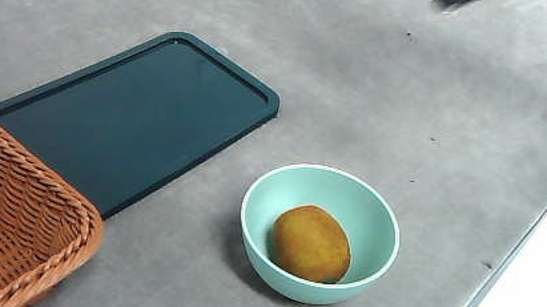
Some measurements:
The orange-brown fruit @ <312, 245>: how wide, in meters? Side to side, the width of the orange-brown fruit @ <312, 245> is about 0.059 m.
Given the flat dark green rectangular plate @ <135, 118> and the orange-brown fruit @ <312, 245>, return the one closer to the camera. Of the flat dark green rectangular plate @ <135, 118> and the orange-brown fruit @ <312, 245>, the one in front from the camera's view is the orange-brown fruit.
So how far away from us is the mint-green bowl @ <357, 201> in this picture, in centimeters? The depth of the mint-green bowl @ <357, 201> is 49.1 cm.
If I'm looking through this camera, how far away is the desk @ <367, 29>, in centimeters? From where the picture was taken, the desk @ <367, 29> is about 75.7 cm away.
